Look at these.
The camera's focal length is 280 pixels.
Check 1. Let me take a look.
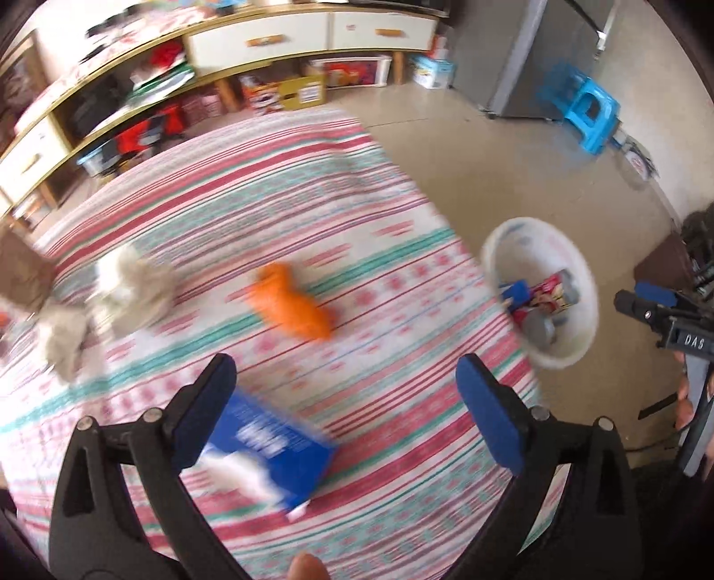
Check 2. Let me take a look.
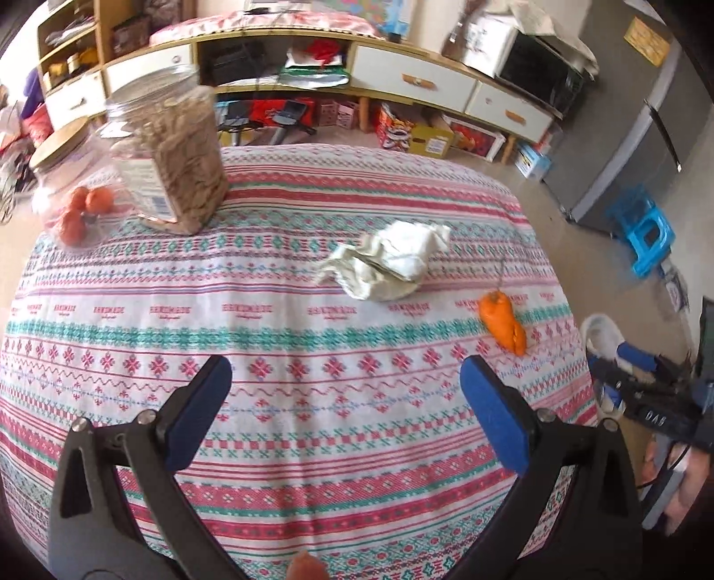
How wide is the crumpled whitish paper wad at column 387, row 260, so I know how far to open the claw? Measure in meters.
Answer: 0.057 m
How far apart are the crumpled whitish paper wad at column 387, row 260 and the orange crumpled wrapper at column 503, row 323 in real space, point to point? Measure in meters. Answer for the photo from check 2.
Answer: 0.132 m
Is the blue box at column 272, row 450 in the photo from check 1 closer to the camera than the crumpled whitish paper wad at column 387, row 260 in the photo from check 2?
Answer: yep
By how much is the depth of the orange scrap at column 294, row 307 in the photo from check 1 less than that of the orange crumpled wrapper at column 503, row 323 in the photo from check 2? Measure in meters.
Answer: 0.043 m
